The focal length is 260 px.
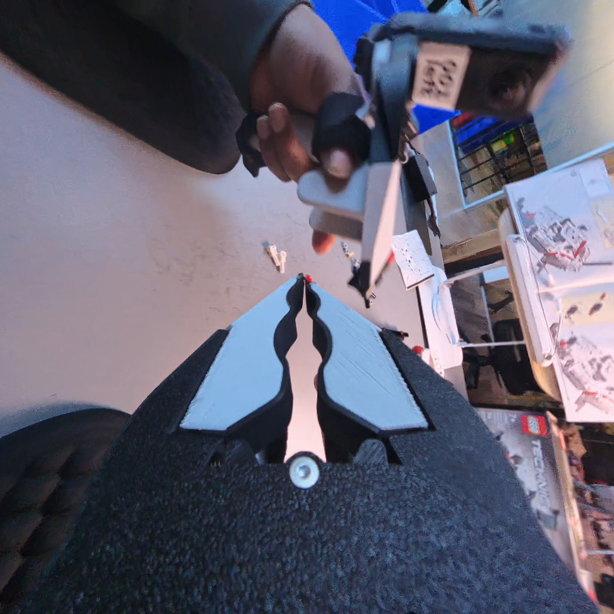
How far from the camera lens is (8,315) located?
0.476 ft

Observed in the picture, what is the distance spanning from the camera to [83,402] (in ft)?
0.52

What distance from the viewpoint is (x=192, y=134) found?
22.5cm

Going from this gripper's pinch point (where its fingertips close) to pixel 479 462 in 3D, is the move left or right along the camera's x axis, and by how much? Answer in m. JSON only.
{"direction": "right", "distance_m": 0.038}

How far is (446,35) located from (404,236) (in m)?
0.38

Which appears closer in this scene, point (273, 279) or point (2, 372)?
point (2, 372)

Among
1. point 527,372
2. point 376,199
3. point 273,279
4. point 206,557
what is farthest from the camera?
point 527,372

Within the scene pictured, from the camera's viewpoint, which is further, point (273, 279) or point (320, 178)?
point (273, 279)

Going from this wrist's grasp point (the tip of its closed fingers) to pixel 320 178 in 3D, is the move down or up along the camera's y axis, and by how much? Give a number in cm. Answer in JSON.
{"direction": "up", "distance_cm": 6.4}

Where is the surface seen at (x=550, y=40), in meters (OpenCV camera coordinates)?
(0.131, -0.143, 0.139)

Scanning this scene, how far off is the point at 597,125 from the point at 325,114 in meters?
4.63

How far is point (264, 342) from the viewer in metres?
0.09

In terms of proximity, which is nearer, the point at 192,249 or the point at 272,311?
the point at 272,311

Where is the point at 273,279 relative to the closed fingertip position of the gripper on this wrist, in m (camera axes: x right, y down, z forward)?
(-0.036, -0.016, 0.125)

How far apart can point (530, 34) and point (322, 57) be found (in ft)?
0.37

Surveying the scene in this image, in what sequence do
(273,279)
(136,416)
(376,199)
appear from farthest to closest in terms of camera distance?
(273,279) > (376,199) > (136,416)

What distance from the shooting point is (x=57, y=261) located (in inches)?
6.44

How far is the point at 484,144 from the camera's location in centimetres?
400.4

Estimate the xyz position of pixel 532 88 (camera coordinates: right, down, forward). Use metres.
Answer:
(0.135, -0.132, 0.155)

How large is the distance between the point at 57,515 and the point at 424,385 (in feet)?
0.61

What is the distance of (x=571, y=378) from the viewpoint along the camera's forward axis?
38.1 cm

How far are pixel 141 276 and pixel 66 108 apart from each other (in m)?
0.13

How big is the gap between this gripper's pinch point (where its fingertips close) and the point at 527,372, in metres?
2.48

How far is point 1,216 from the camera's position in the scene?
0.15 m

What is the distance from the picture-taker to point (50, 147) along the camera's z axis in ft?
0.56

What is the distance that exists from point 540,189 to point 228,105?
49.3 centimetres

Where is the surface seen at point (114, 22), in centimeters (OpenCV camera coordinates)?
(-14.7, -21.7, 19.7)
